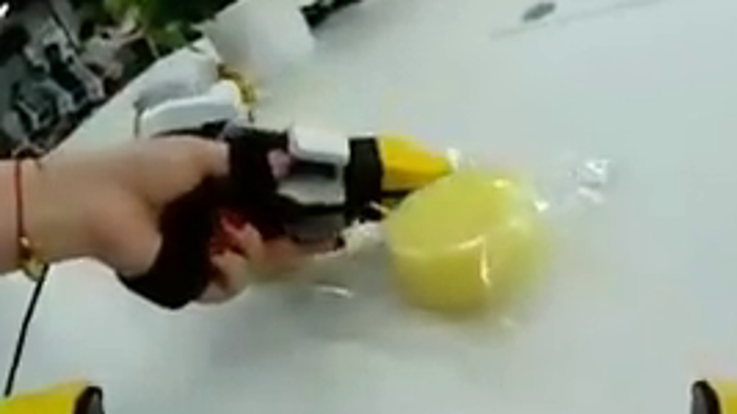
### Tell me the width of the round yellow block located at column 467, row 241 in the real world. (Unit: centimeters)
8 centimeters, roughly.

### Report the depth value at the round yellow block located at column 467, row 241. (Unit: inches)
The round yellow block located at column 467, row 241 sits about 10 inches away.

